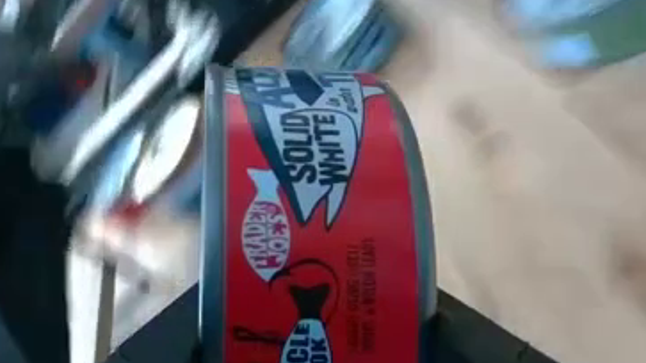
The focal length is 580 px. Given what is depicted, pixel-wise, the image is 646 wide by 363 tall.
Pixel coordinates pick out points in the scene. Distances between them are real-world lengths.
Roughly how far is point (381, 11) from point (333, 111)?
12.07 inches

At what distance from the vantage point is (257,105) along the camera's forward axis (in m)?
0.089

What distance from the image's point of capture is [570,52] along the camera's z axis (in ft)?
0.907

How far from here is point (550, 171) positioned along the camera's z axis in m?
0.261

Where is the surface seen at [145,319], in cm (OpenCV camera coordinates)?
(-13.3, 10.4, 41.6)

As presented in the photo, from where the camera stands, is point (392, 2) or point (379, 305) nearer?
point (379, 305)

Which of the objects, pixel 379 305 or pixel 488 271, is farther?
pixel 488 271

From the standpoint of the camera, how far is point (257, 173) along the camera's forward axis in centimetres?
8.1

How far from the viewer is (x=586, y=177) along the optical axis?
0.816 feet

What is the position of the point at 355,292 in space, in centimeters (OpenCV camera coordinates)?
(0.4, 1.5, 8.0)

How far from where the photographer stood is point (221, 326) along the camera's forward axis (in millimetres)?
76

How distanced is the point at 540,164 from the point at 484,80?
0.229ft

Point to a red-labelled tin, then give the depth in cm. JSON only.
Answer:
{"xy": [321, 299], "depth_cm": 7.8}

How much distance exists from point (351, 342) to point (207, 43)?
506 millimetres

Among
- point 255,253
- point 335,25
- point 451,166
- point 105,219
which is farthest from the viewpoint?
point 105,219

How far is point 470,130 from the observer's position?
1.002ft

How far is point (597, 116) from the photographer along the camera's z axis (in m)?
0.262

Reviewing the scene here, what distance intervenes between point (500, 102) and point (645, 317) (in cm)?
13.1
